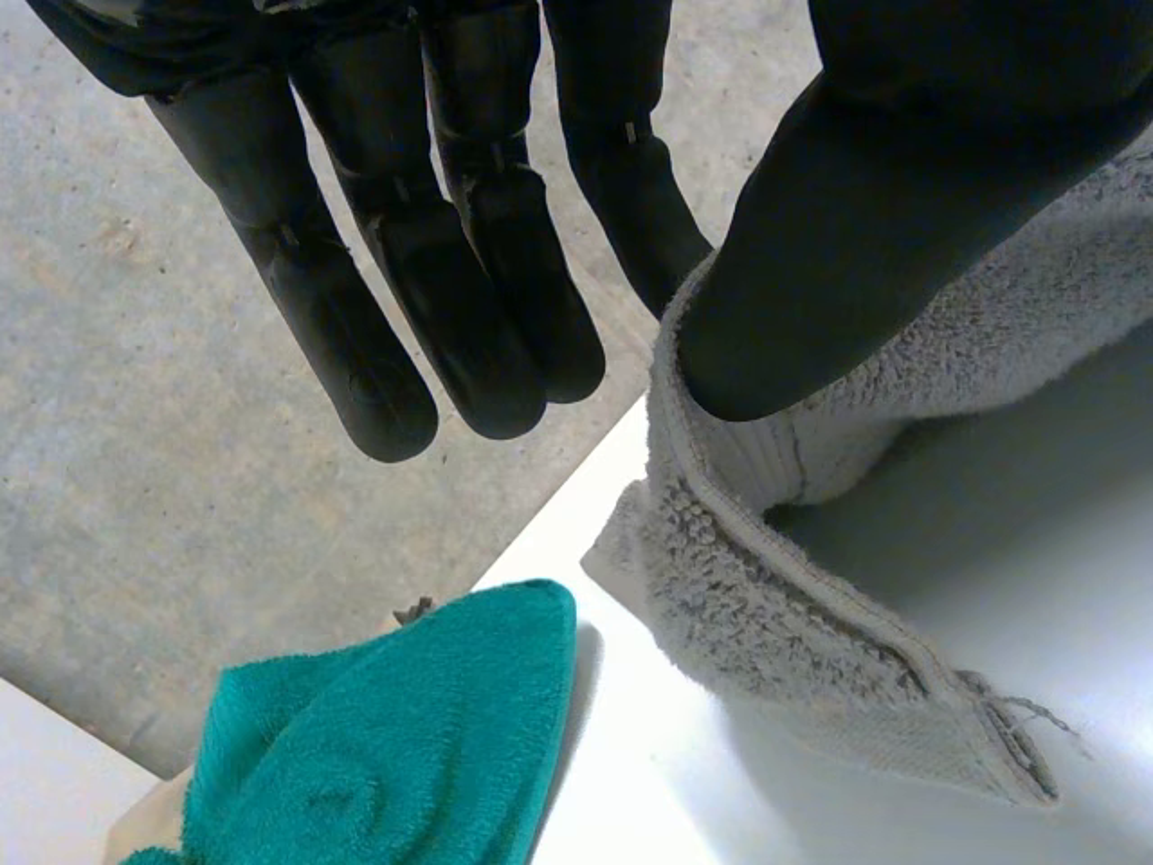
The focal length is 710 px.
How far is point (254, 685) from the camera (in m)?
0.340
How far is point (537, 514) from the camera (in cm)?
66.7
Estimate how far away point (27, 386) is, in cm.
55.0
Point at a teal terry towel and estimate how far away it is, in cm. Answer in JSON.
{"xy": [399, 748], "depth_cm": 29.9}
